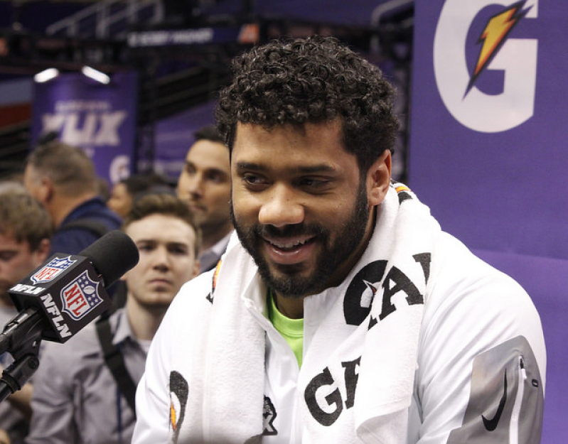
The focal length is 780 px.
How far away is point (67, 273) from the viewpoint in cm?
137

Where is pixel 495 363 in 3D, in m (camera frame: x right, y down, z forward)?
(0.40, 0.27, 1.47)

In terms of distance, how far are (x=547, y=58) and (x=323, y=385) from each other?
942mm

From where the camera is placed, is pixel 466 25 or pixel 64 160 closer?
pixel 466 25

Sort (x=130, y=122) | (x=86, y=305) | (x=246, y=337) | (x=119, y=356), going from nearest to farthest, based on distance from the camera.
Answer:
(x=86, y=305) < (x=246, y=337) < (x=119, y=356) < (x=130, y=122)

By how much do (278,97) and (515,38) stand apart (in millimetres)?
715

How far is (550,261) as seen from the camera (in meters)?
1.85

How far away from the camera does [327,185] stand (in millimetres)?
1561

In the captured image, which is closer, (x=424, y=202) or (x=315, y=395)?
(x=315, y=395)

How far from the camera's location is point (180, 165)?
11625 millimetres

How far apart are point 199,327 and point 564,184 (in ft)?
3.02

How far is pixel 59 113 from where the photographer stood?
34.4 feet

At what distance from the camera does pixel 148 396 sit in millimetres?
1912

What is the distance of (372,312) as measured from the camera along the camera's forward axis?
1.60m

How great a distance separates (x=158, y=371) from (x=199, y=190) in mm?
2202

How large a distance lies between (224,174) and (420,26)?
208cm

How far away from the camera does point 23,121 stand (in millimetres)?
15547

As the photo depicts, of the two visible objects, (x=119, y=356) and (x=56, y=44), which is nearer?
(x=119, y=356)

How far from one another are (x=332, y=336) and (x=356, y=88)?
0.52 metres

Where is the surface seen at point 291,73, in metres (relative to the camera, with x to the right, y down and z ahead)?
(0.01, -0.30, 1.55)

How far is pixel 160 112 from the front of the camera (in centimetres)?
1388

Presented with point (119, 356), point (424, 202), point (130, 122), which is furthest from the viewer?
point (130, 122)

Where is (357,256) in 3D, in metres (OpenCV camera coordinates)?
(0.16, 0.08, 1.73)
